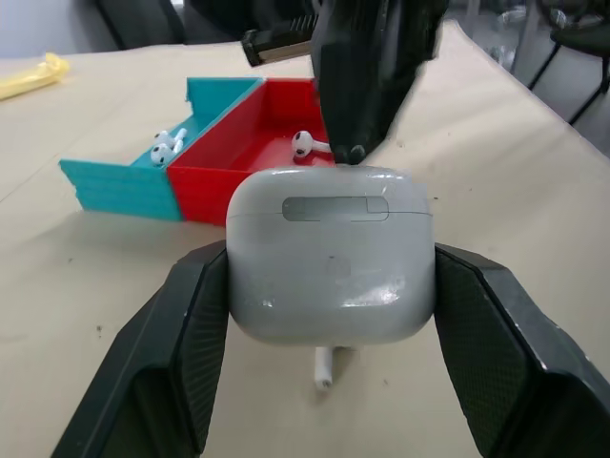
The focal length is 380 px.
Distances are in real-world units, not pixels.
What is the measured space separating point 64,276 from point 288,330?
19.7cm

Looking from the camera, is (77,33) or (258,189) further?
(77,33)

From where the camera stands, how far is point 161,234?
0.823ft

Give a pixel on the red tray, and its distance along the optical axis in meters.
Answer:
(249, 142), 0.336 meters

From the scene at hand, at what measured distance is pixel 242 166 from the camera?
0.308 m

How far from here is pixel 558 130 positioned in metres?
0.340

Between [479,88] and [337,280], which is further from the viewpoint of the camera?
[479,88]

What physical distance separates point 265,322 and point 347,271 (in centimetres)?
2.4

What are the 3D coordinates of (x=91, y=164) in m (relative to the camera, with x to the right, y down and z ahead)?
(-0.140, -0.044, 0.246)

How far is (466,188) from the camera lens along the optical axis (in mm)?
273

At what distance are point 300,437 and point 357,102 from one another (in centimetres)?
11.7

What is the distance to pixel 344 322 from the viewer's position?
0.298 feet

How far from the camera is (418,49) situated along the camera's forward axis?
0.110 metres

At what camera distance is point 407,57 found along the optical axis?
108 mm

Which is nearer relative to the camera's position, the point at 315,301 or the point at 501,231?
the point at 315,301

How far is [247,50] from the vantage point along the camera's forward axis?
171 millimetres

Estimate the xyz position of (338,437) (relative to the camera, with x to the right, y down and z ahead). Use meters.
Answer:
(0.013, 0.075, 0.136)

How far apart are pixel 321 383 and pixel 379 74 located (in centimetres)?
11.6
